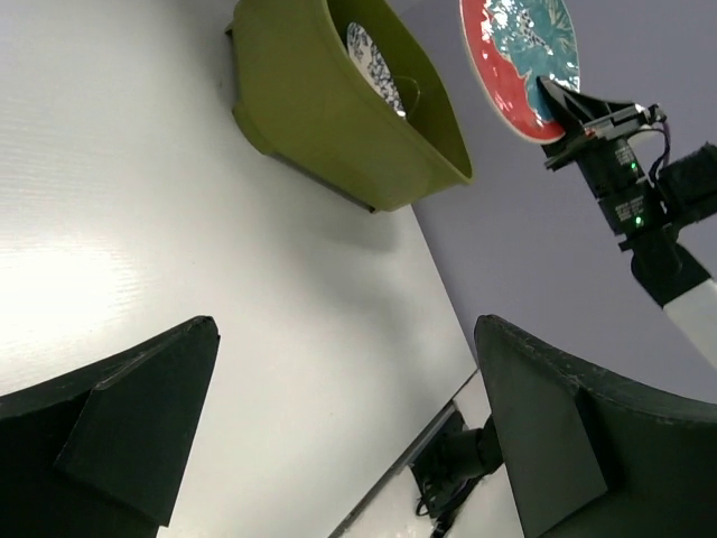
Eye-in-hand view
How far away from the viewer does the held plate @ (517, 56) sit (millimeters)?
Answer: 462
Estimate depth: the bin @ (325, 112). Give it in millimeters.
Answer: 489
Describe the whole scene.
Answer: A glossy white table fills much of the view, with an olive green bin standing on it and a patterned plate inside. At the upper right, another robot arm holds a colourful plate near the bin. Two dark gripper jaws reach in from the lower corners, and a plain grey wall is behind the table.
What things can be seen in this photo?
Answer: A white table, a green bin, two patterned plates, a robot arm and the dark gripper jaws of the camera's own arm are in view.
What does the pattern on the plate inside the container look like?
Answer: It has a dark, speckled pattern on a white background.
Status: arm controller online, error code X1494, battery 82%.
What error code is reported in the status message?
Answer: X1494
